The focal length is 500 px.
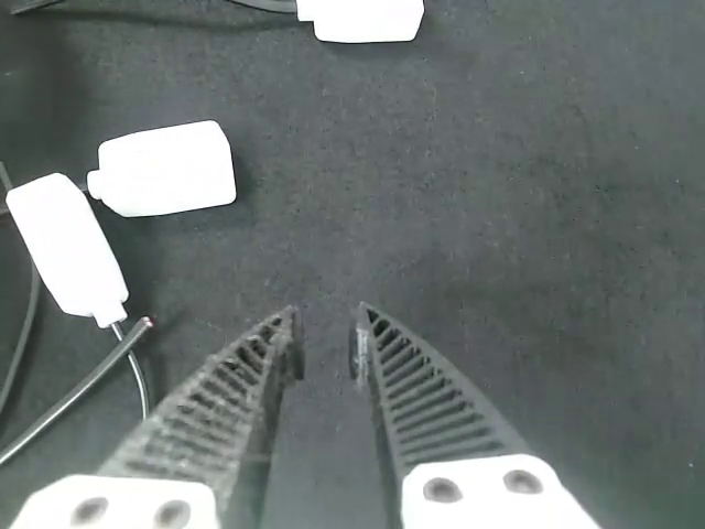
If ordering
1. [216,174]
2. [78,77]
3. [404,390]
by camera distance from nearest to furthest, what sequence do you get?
[404,390] < [216,174] < [78,77]

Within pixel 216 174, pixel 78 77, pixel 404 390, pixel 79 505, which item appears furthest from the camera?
pixel 78 77

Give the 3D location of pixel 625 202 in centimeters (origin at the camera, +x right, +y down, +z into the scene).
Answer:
(12.8, -2.5, 23.1)

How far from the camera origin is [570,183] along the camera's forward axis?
23.1cm

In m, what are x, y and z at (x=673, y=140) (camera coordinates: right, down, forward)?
(0.158, -0.056, 0.242)

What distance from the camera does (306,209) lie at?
215mm

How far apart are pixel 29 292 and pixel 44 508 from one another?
15.0 centimetres

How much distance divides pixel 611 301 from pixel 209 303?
171 millimetres

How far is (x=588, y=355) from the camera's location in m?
0.212

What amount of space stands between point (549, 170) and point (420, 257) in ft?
0.247

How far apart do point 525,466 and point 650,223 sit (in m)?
0.193

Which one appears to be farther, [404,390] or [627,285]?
[627,285]

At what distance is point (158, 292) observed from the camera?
7.88 inches

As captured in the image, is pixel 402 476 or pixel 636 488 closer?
pixel 402 476

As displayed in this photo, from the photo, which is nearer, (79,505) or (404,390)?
(79,505)

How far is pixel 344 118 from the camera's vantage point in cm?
22.7

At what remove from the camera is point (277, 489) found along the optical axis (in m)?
0.187

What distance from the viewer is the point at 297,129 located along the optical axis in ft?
0.732

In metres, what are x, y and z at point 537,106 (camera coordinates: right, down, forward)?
(0.091, -0.071, 0.239)

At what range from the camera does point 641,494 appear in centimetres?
20.0

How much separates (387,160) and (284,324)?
4.77 inches

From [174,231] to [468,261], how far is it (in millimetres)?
125

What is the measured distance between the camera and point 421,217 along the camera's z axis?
0.719 ft
